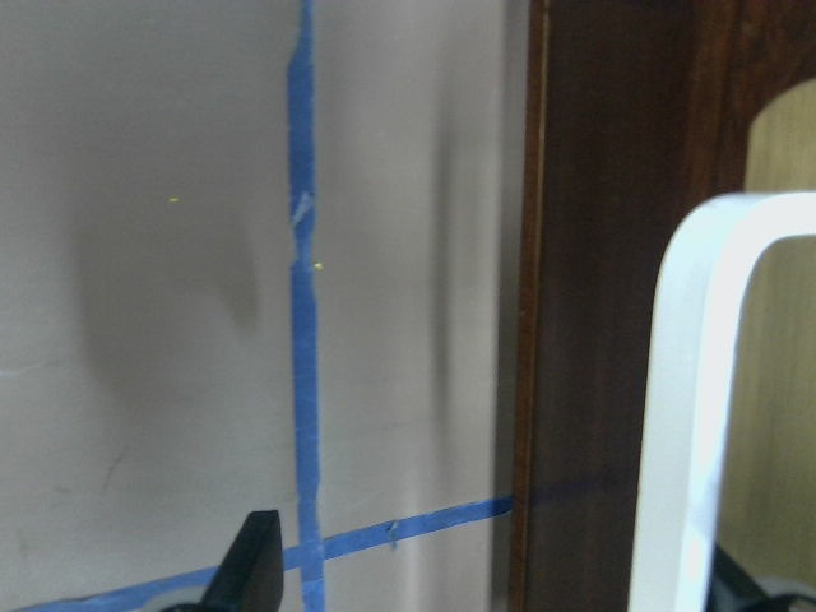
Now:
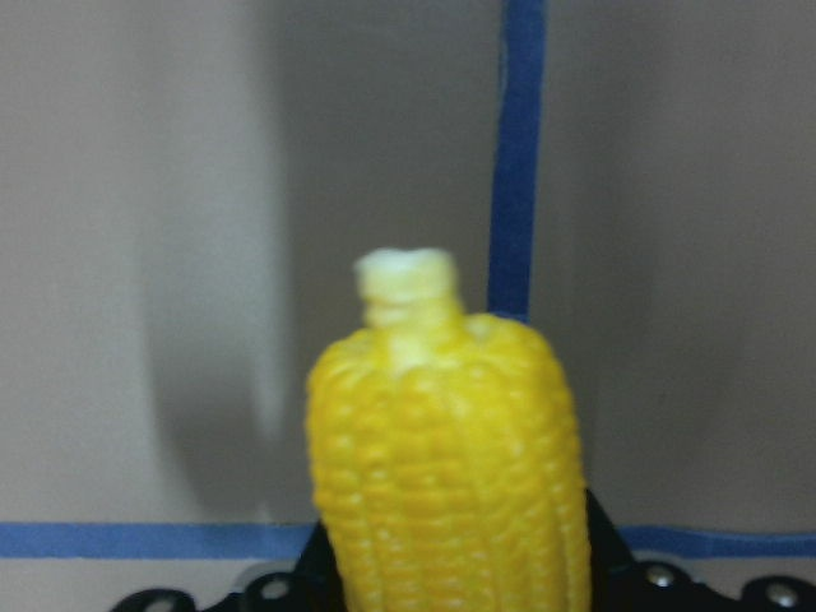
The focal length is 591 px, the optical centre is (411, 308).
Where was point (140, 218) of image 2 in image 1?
out of view
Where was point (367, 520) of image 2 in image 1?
out of view
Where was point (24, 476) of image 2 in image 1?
out of view
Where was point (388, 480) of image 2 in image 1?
out of view
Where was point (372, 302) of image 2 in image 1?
out of view
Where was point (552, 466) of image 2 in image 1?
out of view
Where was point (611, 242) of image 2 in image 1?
out of view
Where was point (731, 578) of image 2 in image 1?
out of view
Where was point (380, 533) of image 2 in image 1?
out of view
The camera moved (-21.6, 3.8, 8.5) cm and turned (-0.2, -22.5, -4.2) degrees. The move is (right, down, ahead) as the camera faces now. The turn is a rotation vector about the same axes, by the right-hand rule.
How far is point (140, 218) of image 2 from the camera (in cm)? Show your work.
In image 1: out of view, so can't triangulate
Estimated depth ~ 13.5 cm
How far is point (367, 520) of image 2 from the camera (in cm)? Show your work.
In image 1: out of view, so can't triangulate
Estimated depth ~ 11.1 cm
